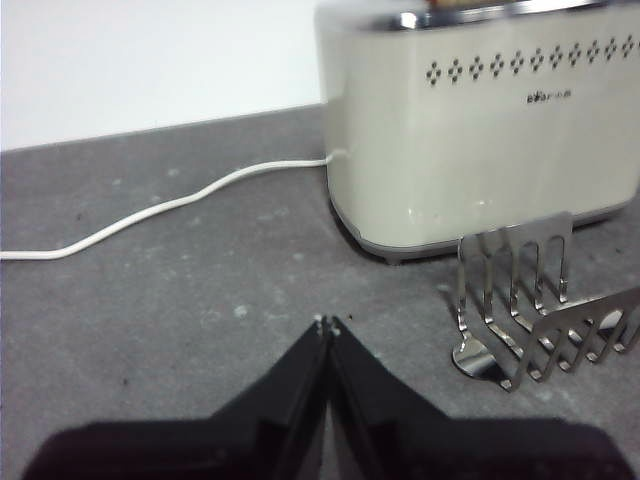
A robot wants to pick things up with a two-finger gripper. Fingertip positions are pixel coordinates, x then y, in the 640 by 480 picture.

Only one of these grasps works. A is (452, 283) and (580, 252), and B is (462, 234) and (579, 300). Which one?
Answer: A

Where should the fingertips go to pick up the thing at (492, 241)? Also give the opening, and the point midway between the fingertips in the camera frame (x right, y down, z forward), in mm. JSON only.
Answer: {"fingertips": [[447, 277], [578, 250]], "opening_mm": 90, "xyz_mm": [120, 15, 293]}

